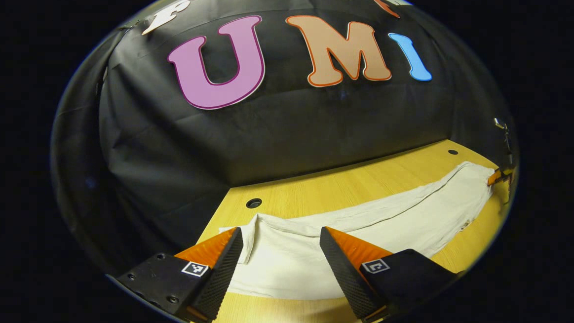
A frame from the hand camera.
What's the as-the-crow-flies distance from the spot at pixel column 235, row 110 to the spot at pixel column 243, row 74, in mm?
Roughly 114 millimeters in a straight line.

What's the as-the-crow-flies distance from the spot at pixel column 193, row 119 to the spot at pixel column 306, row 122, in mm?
Roughly 329 millimeters in a straight line.

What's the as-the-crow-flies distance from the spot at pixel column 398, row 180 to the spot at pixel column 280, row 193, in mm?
Roughly 358 millimeters in a straight line.

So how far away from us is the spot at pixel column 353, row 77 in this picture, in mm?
Looks like 357 millimeters.

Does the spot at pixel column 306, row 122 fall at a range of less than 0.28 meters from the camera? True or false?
false

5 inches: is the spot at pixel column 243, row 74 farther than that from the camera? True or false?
true

